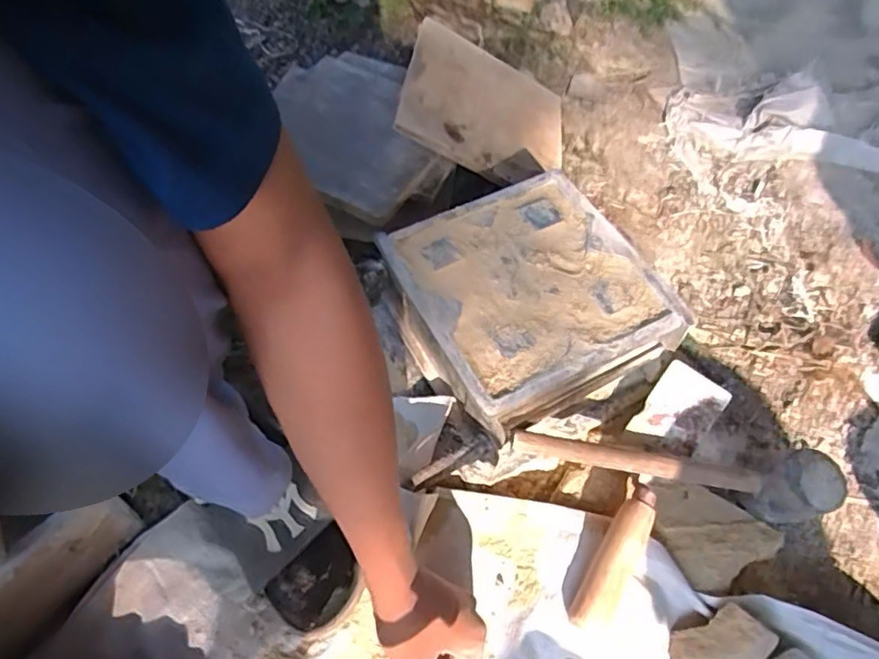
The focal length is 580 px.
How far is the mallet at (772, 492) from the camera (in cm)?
55.0
